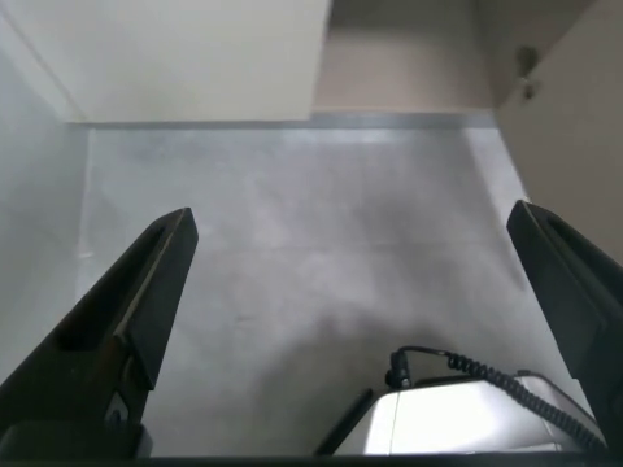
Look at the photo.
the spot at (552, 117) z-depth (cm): 67.2
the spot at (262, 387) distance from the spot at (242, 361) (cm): 5.6
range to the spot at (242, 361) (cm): 73.5
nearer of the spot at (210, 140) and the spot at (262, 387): spot at (262, 387)
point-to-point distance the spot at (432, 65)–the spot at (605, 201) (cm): 40.5
